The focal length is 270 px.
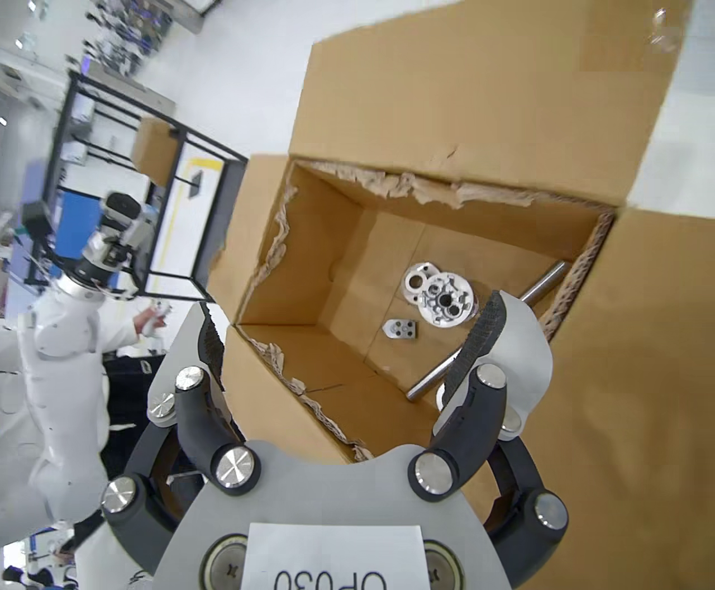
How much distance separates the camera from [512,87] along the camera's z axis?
16.0 cm

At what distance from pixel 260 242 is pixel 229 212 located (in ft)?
4.17

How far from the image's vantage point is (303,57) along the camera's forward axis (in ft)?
5.84

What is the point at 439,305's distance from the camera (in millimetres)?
311

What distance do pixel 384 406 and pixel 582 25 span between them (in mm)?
359

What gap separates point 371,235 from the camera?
0.42 metres

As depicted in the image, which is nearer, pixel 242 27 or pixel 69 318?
pixel 69 318

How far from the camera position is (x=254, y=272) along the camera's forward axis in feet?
1.19

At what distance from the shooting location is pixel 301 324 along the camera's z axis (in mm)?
452

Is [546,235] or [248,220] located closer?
[546,235]

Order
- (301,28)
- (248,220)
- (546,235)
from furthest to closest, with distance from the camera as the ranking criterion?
(301,28) → (248,220) → (546,235)

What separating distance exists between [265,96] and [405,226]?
2273 mm

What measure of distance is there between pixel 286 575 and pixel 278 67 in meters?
2.63

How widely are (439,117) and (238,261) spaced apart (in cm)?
31.6

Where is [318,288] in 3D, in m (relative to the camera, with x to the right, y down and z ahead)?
(-0.038, 0.007, 0.441)

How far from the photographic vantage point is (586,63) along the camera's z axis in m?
0.13

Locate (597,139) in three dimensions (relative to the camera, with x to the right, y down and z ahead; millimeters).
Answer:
(143, -80, 131)

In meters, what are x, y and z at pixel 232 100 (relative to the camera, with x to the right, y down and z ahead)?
(-0.997, -1.709, 2.412)

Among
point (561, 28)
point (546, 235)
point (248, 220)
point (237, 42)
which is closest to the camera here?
point (561, 28)

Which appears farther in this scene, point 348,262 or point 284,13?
point 284,13

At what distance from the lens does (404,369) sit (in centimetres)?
35.9

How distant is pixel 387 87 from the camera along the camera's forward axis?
22.6cm

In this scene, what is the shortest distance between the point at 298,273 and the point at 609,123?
0.36m
